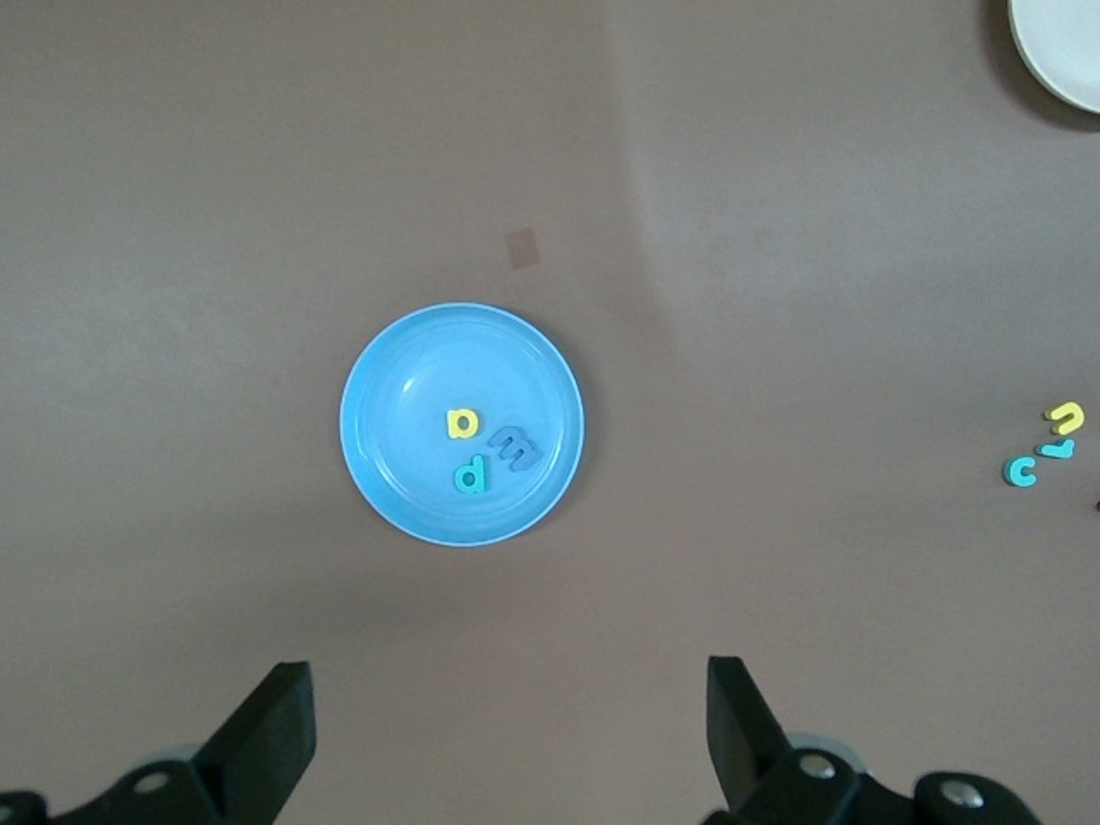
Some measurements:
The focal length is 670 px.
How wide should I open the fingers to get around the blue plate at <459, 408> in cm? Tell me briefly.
Somewhere near 19.7 cm.
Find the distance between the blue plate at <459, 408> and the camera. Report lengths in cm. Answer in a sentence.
The blue plate at <459, 408> sits about 55.5 cm away.
